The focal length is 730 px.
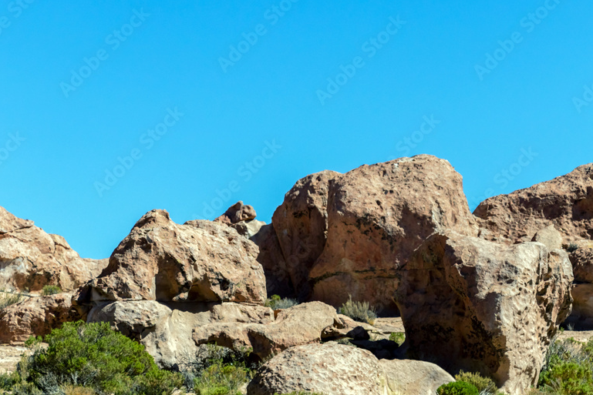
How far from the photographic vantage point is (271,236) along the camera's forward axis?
27.8m

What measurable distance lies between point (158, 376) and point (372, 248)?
1170 centimetres

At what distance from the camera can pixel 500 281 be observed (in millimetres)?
14260

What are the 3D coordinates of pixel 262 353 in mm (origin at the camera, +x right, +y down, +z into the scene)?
(-745, 3426, 16105)

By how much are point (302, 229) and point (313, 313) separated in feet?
29.9

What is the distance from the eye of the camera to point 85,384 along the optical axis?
13646 mm

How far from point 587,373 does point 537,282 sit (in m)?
2.08

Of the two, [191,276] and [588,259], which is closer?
[191,276]

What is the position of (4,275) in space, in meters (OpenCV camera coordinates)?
(-9.49, 2.53, 23.86)

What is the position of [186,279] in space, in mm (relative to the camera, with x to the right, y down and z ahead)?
(-2569, 1919, 17180)

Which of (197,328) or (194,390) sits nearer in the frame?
(194,390)

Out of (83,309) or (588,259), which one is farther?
(588,259)

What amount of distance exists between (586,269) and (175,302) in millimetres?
12559

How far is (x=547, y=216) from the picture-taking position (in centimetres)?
2696

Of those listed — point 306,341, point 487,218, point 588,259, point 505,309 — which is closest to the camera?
point 505,309

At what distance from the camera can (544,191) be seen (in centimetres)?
2762

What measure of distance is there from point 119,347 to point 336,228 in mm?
11395

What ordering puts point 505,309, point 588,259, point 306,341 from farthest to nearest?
point 588,259, point 306,341, point 505,309

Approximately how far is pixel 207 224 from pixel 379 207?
7071 millimetres

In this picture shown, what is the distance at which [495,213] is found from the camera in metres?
27.5

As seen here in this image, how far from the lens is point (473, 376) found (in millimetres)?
13736

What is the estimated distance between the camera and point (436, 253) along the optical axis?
16.1m

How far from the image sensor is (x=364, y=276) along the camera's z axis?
24.1 metres
